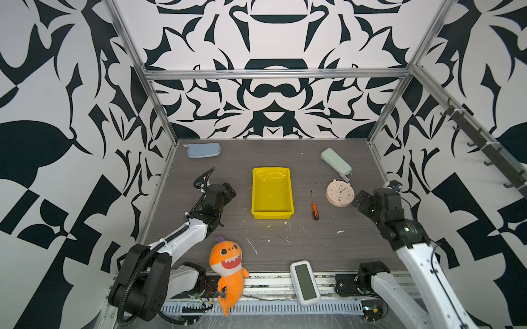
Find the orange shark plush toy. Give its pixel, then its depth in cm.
(226, 258), 74.1 cm
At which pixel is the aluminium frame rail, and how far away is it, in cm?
(147, 74), 93.9 cm
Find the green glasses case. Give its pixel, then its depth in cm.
(331, 156), 112.7 cm
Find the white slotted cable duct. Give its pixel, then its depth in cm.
(215, 309), 71.2 cm
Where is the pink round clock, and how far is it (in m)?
(339, 193), 0.980 m
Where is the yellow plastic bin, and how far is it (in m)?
(272, 198), 0.993 m
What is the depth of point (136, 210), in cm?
90.8
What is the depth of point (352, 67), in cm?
95.0
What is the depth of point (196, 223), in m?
0.615
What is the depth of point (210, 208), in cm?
68.4
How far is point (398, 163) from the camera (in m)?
1.027
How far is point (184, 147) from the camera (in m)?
1.180
